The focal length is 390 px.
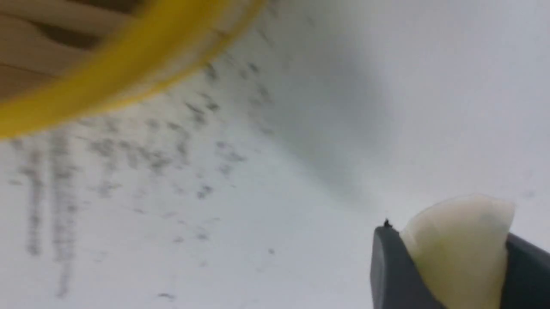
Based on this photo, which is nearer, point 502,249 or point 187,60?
point 502,249

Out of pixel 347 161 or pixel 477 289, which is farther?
pixel 347 161

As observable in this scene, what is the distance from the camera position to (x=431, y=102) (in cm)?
14.9

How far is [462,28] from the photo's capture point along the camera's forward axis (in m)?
0.14

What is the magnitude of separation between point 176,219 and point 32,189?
0.06 meters

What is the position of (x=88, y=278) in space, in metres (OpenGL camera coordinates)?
(-0.086, -0.052, -0.173)

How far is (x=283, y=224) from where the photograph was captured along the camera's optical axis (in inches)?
6.52

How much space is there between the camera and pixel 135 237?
167 millimetres

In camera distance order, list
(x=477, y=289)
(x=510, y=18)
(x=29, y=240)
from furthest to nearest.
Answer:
(x=29, y=240)
(x=510, y=18)
(x=477, y=289)

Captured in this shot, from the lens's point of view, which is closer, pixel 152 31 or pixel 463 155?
pixel 152 31

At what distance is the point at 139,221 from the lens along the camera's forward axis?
165mm

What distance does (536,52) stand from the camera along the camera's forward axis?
142 mm

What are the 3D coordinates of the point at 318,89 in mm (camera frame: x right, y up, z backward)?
(13, 27, -147)

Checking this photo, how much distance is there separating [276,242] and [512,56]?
116 mm

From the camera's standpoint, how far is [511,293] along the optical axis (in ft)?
0.29

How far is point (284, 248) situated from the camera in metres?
0.17

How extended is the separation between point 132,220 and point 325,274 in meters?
0.09

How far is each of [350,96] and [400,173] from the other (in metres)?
0.04

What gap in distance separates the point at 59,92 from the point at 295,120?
3.25 inches

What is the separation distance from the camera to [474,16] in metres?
0.14

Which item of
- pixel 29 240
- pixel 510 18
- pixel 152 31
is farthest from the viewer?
pixel 29 240

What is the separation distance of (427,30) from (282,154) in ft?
0.23

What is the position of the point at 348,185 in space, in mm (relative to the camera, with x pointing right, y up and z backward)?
(27, -10, -160)
